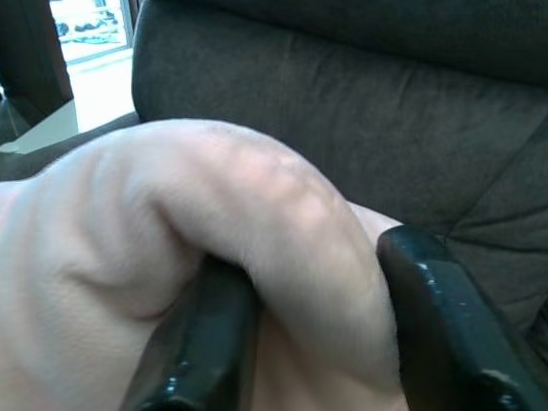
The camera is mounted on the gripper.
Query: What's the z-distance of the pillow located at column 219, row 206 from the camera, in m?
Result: Somewhere near 0.068 m.
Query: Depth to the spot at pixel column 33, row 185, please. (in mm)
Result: Around 94 mm.
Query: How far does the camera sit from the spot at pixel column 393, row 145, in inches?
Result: The spot at pixel column 393, row 145 sits about 18.3 in away.
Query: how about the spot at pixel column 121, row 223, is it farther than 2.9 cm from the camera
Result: yes
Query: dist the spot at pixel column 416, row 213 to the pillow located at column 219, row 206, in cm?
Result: My estimate is 44.6 cm.
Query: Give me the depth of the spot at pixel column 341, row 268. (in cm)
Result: Close to 6.9 cm.
